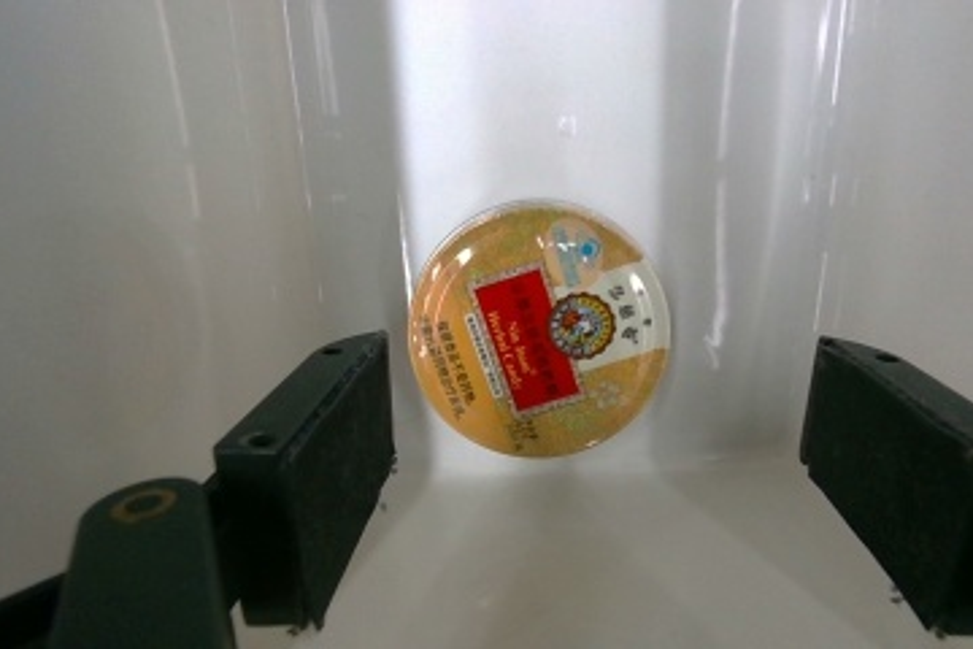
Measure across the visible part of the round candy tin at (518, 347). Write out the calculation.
Physical size: about 7.2 cm
Edge pixels: (447, 420), (628, 238)
Size in pixels = sqrt((628 - 447)^2 + (420 - 238)^2) = 257 px
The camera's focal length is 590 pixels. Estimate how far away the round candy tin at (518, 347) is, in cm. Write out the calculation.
Depth = focal length * physical size / size in pixels = 590 * 7.2 / 257 = 16.5 cm
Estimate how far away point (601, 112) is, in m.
0.167
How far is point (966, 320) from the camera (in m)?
0.187
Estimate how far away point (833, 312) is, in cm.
18.5
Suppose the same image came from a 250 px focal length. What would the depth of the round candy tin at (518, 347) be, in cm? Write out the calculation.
Depth = focal length * physical size / size in pixels = 250 * 7.2 / 257 = 7.0 cm
